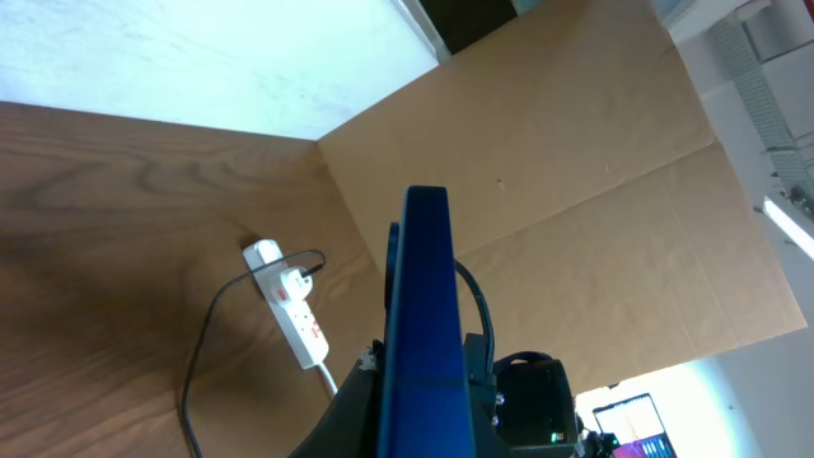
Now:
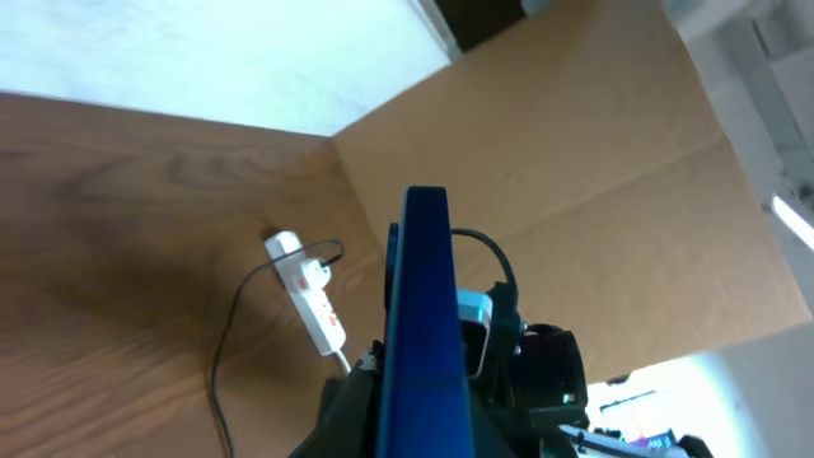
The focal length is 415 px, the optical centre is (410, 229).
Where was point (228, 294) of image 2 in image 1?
[201, 307]
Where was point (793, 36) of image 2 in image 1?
[782, 37]
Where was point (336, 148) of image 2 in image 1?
[321, 152]
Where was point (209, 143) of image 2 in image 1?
[183, 148]
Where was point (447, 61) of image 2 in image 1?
[435, 63]
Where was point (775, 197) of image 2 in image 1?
[767, 200]
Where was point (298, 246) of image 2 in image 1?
[278, 255]
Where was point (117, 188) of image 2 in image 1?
[78, 198]
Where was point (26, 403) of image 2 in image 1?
out of view
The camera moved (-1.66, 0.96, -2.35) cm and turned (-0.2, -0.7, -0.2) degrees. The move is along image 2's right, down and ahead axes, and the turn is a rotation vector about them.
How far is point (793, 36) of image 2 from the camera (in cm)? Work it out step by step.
In image 1: (782, 37)
Lens distortion: small
Without the rotation = (782, 37) rotated by (0.2, 0.7, 0.2) degrees = (793, 34)
Disparity in y = 34 - 36 = -2 px, too small to triangulate
Depth ≈ 264.7 cm
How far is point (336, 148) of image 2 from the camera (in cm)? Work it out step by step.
In image 1: (321, 152)
Lens distortion: small
Without the rotation = (321, 152) rotated by (0.2, 0.7, 0.2) degrees = (327, 150)
Disparity in x = 327 - 336 = -9 px, too small to triangulate
Depth ≈ 106.4 cm
